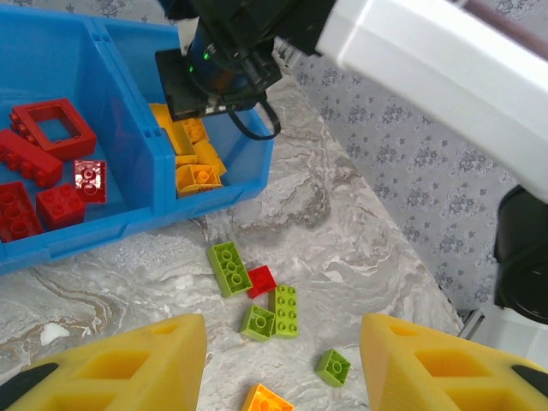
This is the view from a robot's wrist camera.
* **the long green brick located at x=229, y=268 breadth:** 4 cm.
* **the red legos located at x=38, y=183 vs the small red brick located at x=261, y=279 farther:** The small red brick.
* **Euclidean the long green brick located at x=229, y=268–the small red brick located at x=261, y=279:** 4 cm.
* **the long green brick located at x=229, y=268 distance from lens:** 42 cm.
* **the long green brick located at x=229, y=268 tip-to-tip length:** 7 cm.
